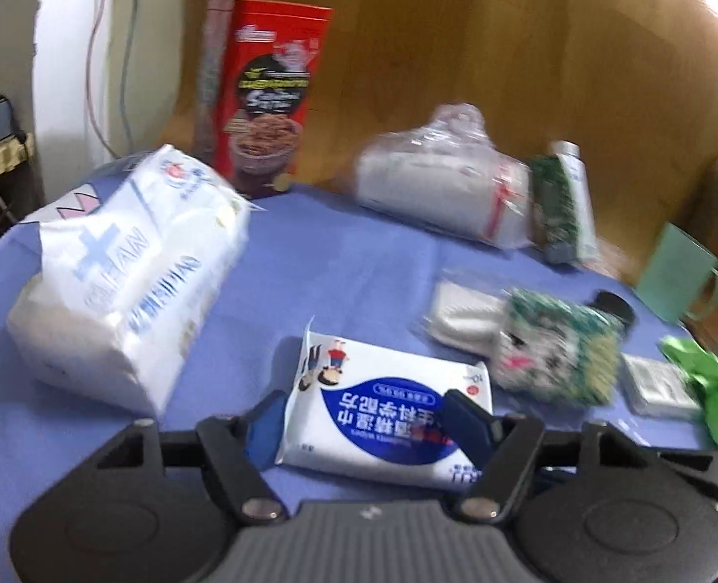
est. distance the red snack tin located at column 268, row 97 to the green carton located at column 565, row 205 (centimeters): 30
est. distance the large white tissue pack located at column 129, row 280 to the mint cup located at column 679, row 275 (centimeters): 48
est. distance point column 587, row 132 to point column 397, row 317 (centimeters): 33
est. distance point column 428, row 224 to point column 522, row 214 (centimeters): 9
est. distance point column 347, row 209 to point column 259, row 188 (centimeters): 9
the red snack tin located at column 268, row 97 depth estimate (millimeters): 270
